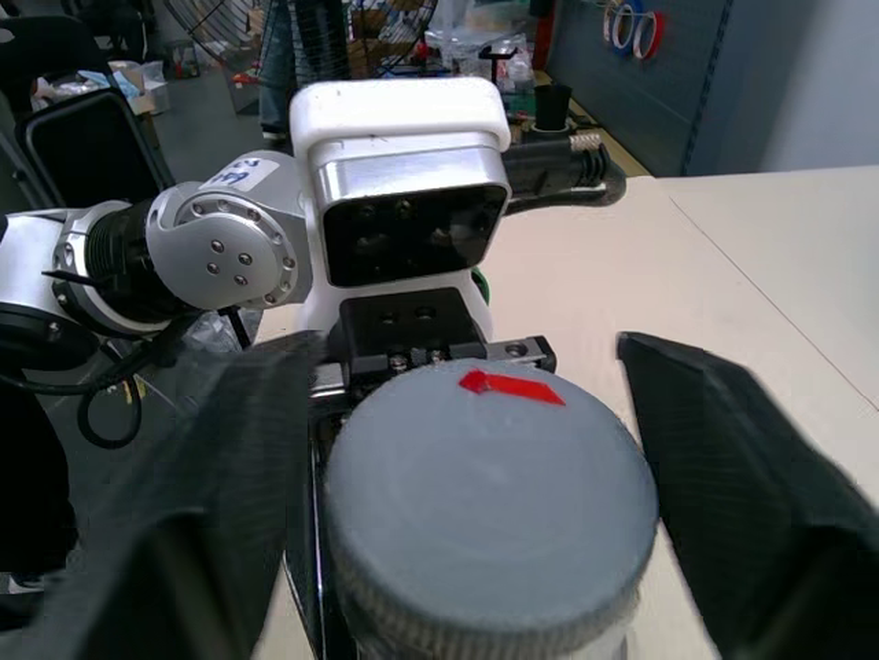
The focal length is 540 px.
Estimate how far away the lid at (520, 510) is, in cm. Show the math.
Physical size ~ 4.5 cm
Opposite edges: (323, 510), (657, 510)
Apparent size = 657 - 323 = 334 px
Distance from the camera = focal length * physical size / apparent size = 540 * 4.5 / 334 = 7.3 cm
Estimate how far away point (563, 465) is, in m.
0.075
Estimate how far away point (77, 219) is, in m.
0.252
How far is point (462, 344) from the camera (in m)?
0.135
